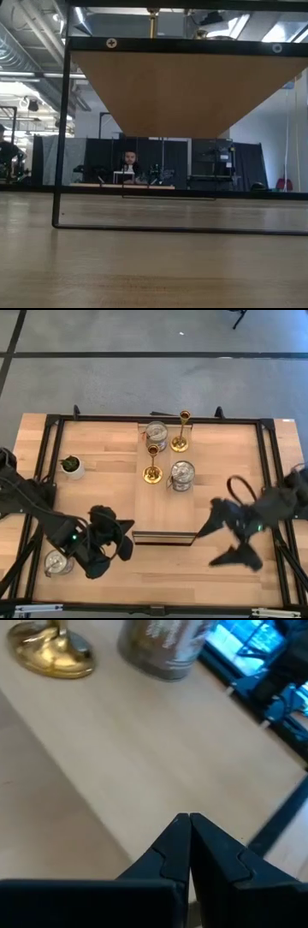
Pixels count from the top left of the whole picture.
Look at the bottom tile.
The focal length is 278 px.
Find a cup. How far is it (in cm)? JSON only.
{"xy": [164, 644], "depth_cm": 22.8}
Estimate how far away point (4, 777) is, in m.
0.301
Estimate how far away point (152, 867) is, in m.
0.063
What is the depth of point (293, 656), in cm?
50.7
